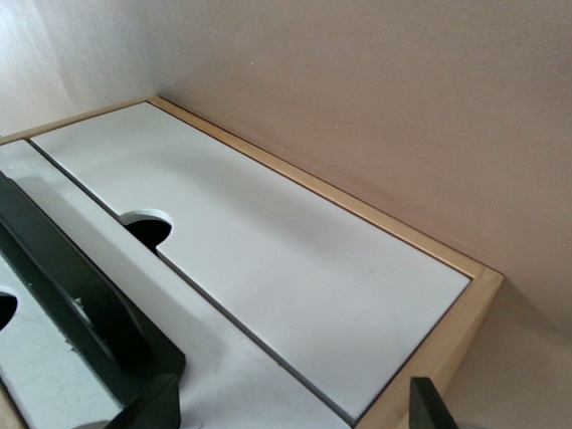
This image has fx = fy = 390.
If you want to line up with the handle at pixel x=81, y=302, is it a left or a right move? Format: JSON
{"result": "left"}

